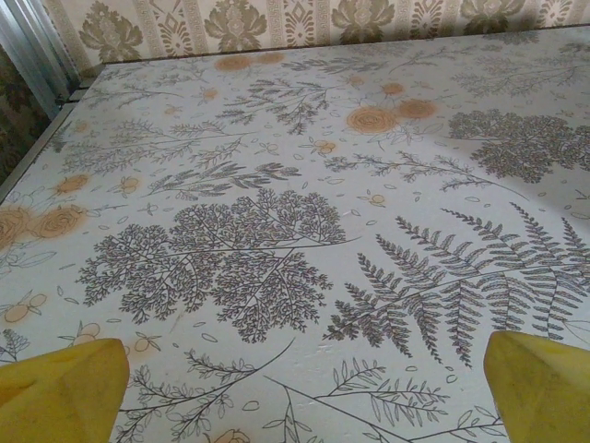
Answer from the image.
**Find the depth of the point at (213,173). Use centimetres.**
26.1 centimetres

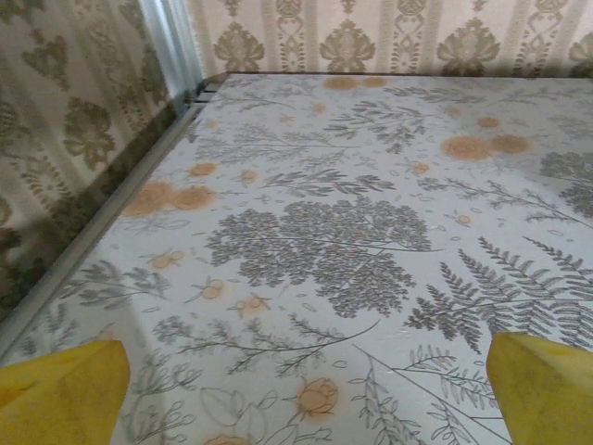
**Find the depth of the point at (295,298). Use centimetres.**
22.3 centimetres

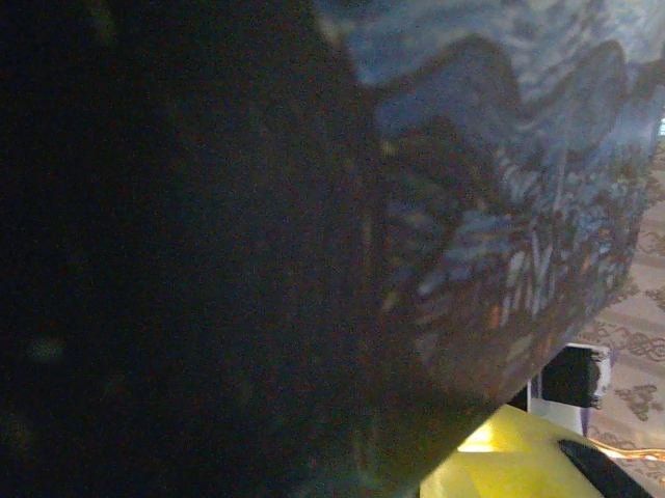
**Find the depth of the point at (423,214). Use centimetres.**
5.2 centimetres

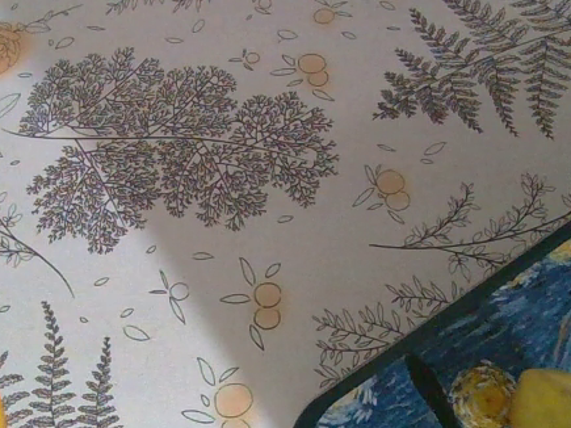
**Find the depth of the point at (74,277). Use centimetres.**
18.4 centimetres

